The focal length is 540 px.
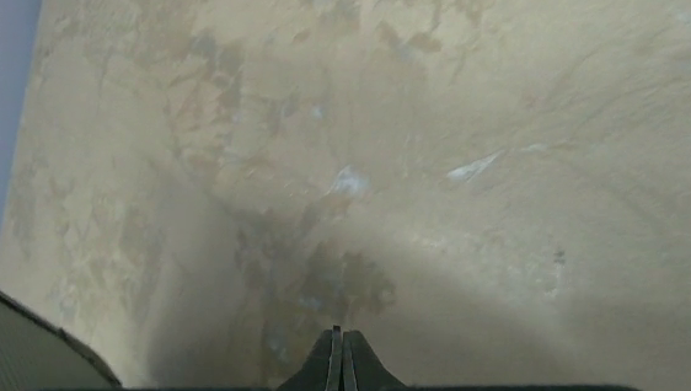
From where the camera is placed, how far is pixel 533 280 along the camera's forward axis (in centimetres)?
20.6

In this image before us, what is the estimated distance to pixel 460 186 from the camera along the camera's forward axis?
0.232 metres

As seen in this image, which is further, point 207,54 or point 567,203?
point 207,54

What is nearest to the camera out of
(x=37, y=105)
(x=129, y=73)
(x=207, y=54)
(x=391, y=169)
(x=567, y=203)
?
(x=567, y=203)

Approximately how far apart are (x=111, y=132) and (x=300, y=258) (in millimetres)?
270

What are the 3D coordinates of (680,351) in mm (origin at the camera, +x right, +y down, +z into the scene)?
(109, 51, 171)

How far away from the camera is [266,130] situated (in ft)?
1.068

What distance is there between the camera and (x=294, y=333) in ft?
0.963

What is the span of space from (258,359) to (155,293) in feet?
0.418

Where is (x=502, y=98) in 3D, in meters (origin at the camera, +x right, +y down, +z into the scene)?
(0.065, -0.040, 0.221)

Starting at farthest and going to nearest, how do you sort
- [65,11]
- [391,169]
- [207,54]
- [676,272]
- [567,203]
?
[65,11] > [207,54] > [391,169] > [567,203] > [676,272]

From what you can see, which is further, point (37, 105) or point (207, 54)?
point (37, 105)

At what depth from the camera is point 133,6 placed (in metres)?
0.466

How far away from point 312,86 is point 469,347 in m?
0.163

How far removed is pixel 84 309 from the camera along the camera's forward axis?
0.482m

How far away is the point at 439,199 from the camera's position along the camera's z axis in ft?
0.782

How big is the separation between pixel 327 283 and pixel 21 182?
518 mm

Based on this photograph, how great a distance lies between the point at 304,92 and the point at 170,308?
18.9 centimetres

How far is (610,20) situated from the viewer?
19.4 centimetres

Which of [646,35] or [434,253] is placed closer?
[646,35]

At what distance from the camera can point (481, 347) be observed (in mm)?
219

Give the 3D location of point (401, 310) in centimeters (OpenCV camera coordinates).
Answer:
(2.6, 5.3, 24.7)

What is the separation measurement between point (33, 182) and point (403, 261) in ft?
1.716
